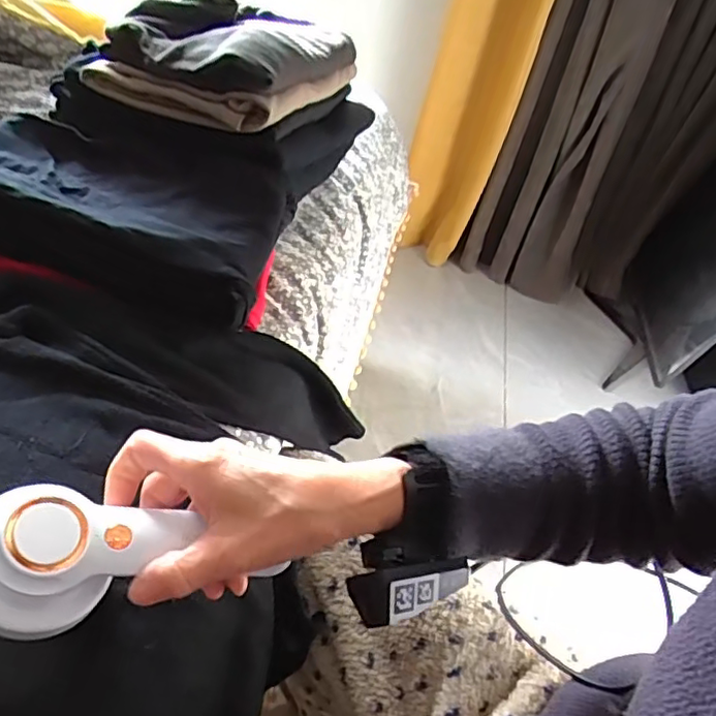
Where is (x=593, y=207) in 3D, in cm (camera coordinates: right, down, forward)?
(57.3, -36.3, 163.0)

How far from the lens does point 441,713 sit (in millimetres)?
439

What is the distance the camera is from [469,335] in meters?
1.554

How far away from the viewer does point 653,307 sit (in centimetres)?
149.7

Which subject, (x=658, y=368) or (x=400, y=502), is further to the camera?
(x=658, y=368)

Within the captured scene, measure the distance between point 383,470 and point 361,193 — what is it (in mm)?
595

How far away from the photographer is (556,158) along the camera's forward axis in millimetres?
1605

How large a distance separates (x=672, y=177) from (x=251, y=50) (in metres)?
1.336

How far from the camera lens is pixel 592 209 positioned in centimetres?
163.3

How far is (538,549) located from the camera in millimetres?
366

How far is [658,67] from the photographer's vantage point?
59.61 inches

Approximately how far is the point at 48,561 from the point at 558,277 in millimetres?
1624

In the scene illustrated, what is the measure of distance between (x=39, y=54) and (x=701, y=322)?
120.9 centimetres

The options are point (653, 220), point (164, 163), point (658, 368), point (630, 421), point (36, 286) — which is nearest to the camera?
point (630, 421)

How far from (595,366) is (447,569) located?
129.1 centimetres

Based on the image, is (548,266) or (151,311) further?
(548,266)

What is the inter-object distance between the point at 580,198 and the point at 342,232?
3.369 ft

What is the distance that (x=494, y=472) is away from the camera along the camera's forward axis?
34.1 centimetres

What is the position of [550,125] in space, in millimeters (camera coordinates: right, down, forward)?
(473, -572, 1667)

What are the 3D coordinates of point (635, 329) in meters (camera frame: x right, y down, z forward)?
(0.663, -0.062, 1.573)

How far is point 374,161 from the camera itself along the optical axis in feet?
3.067

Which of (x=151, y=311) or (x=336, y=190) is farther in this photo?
(x=336, y=190)

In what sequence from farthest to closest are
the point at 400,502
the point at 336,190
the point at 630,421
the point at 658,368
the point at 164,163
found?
the point at 658,368 → the point at 336,190 → the point at 164,163 → the point at 630,421 → the point at 400,502
